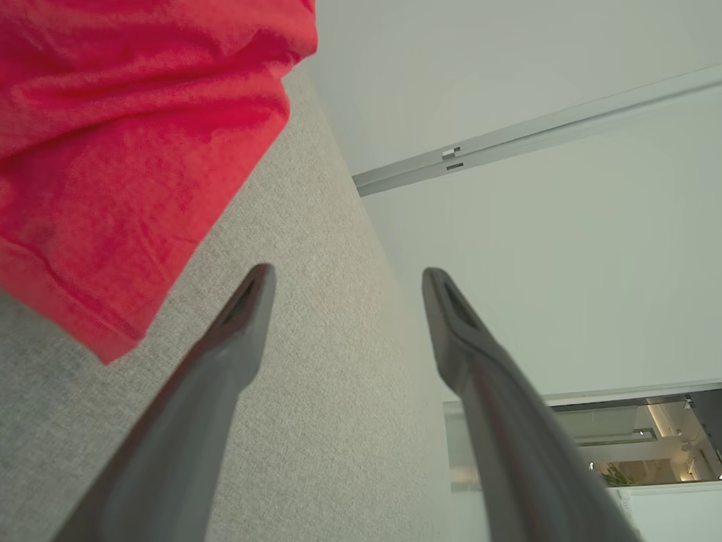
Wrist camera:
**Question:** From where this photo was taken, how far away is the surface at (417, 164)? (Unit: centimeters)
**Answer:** 77.2

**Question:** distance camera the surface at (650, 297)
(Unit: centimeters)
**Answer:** 94.2

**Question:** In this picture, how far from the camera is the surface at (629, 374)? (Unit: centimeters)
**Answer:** 113.4

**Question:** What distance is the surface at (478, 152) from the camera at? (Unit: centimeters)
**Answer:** 74.6

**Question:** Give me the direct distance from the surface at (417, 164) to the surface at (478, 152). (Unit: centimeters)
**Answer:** 12.1

